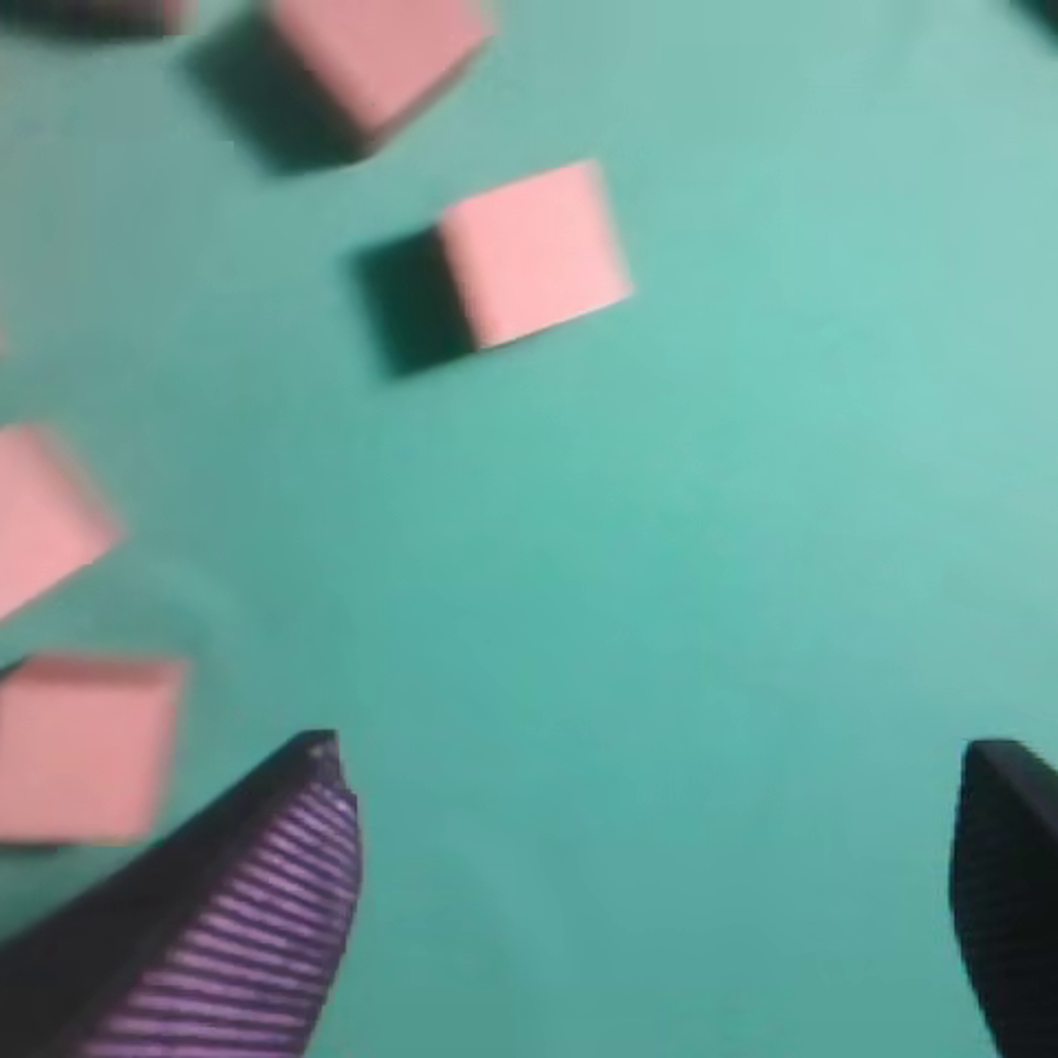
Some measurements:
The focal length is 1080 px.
estimated depth of the cube at 536,263:
9 in
